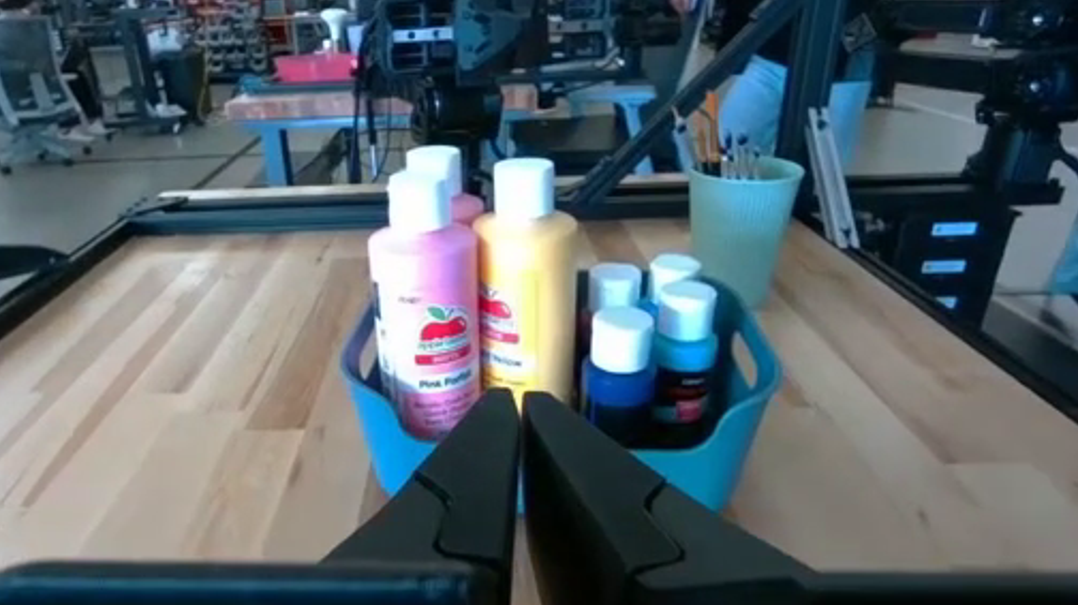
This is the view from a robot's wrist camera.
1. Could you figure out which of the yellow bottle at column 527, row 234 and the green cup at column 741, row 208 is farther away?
The green cup.
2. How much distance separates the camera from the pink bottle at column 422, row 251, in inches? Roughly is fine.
12 in.
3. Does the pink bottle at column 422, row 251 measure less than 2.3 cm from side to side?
No.
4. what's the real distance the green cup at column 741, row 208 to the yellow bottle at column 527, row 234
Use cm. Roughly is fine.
27 cm.
